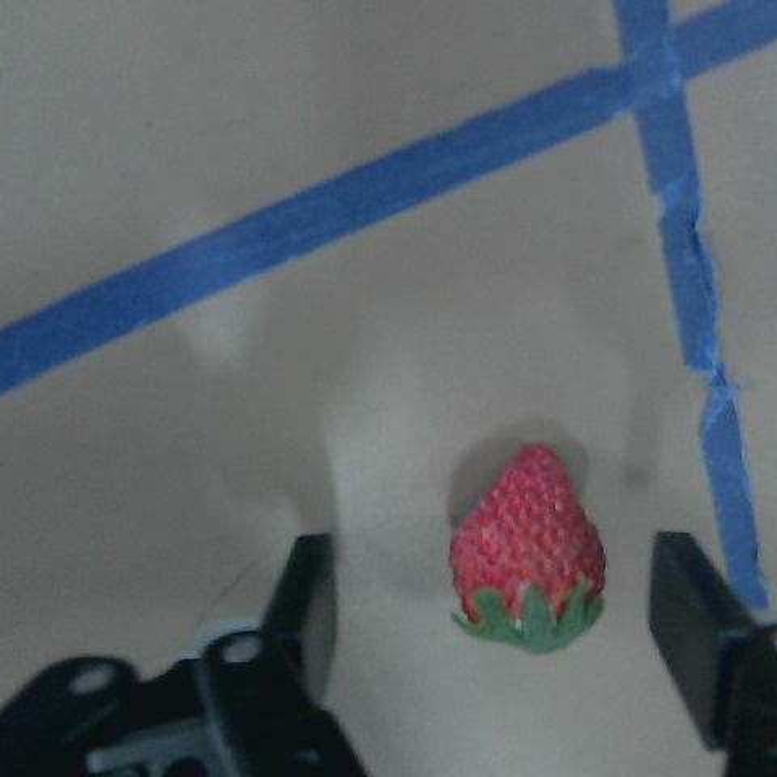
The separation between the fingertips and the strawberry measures 21 mm.
